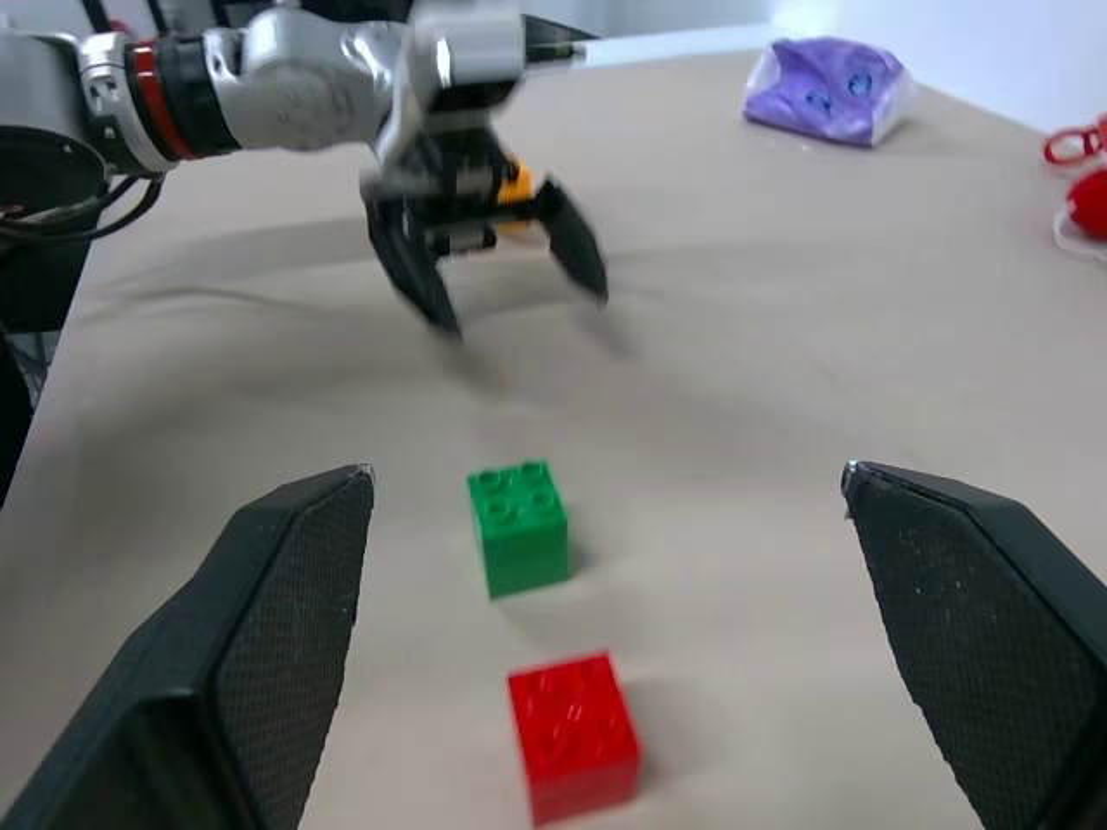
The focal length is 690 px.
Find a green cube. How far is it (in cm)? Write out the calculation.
Location: (521, 519)
Edge pixels: (509, 467), (534, 587)
Size in the image = √((534 - 509)² + (587 - 467)²) = 123 px
True size ≈ 4.4 cm
Distance = focal length × true size / size in the image = 690 × 4.4 / 123 = 24.7 cm
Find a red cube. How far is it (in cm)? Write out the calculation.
Location: (578, 744)
Edge pixels: (521, 749), (632, 724)
Size in the image = √((632 - 521)² + (749 - 724)²) = 114 px
True size ≈ 2.9 cm
Distance = focal length × true size / size in the image = 690 × 2.9 / 114 = 17.6 cm
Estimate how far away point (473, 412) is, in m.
0.32
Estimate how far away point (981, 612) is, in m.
0.07
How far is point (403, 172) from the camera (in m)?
0.32
